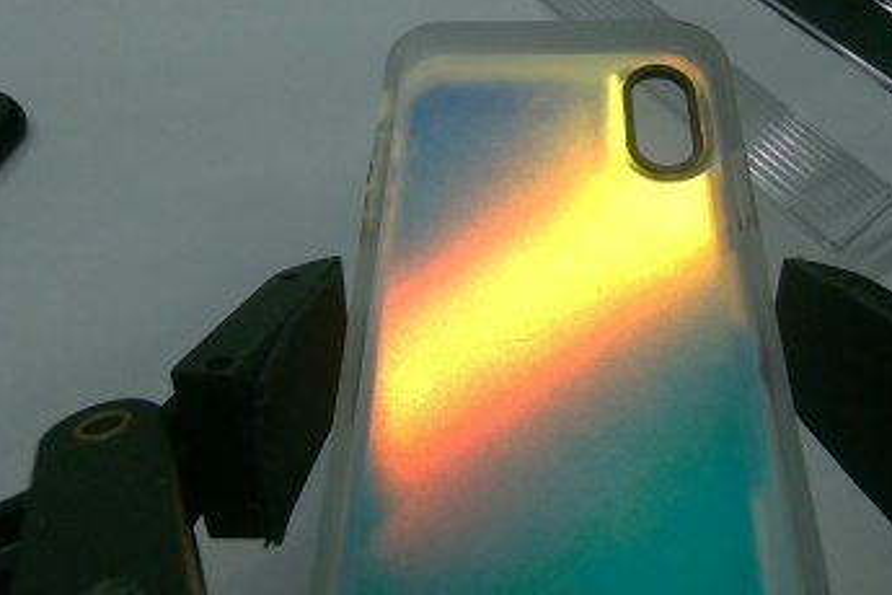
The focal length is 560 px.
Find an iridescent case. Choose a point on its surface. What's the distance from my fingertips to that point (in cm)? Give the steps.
Where the fingertips would meet: pixel (551, 294), depth ≈ 11.2 cm
Iridescent case: pixel (564, 441), depth ≈ 8.0 cm
Ahead = object depth − fingertip depth = 8.0 − 11.2 = -3.2 cm
Right of the fingertips ≈ -0.1 cm
Down from the fingertips ≈ 2.0 cm
Total distance = √(ahead² + right² + down²) = √((-3.2)² + (-0.1)² + 2.0²) = 3.8 cm
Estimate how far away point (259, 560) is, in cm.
13.3
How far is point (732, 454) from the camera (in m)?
0.08
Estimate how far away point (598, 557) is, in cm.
7.4
